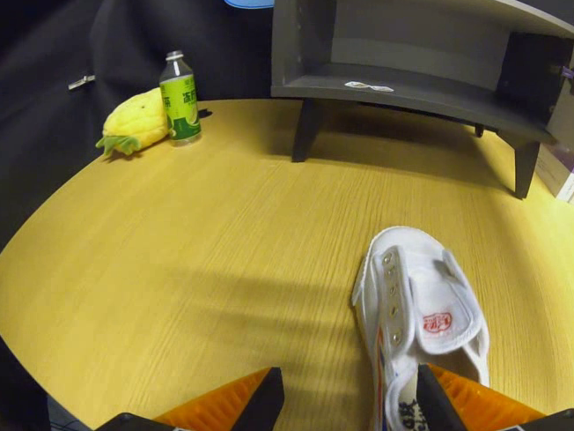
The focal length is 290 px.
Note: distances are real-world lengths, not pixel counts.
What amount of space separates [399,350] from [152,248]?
27.8 centimetres

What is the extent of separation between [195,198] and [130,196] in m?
0.126

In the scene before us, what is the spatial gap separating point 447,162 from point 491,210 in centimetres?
13.0

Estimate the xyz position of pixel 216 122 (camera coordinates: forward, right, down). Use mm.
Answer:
(587, -161, -232)

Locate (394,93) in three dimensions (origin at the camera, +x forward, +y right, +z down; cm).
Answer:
(28.9, 11.2, -16.5)

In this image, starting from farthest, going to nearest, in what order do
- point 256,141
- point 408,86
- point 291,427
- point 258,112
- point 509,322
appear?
point 258,112 → point 256,141 → point 408,86 → point 509,322 → point 291,427

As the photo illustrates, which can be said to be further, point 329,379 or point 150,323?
point 150,323

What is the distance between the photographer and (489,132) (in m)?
0.520

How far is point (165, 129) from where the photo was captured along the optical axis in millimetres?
512

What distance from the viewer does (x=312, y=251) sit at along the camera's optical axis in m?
0.275

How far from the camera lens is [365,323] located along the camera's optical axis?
0.186m

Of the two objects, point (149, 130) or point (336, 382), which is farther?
point (149, 130)

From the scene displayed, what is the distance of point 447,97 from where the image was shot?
1.005ft

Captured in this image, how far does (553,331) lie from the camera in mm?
160

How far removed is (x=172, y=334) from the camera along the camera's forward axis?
0.715ft

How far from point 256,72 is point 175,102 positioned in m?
0.300

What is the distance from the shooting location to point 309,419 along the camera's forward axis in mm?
151

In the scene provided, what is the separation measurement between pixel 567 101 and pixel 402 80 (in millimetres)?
246

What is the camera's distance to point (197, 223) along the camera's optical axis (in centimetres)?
32.7

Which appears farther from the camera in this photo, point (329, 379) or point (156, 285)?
point (156, 285)

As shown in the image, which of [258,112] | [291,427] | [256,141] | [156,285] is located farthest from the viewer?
[258,112]

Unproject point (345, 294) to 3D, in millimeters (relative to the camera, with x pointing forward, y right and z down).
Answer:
(232, 48, 77)

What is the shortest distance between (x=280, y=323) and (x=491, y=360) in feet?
0.591
